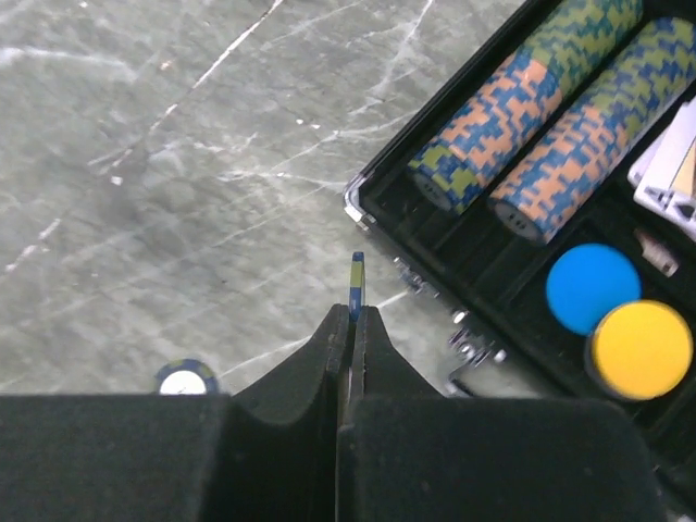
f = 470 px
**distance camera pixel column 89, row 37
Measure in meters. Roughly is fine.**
Depth: 0.32 m.

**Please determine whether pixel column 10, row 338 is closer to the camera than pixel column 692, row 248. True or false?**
False

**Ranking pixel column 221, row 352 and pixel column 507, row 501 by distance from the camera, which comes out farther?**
Pixel column 221, row 352, by depth.

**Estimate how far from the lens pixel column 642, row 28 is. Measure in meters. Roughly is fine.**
Maybe 0.25 m.

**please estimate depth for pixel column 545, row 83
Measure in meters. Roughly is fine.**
About 0.24 m.

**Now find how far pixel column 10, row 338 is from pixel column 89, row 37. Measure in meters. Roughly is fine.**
Roughly 0.20 m.

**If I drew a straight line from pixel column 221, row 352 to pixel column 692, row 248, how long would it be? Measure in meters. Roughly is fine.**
I get 0.27 m.

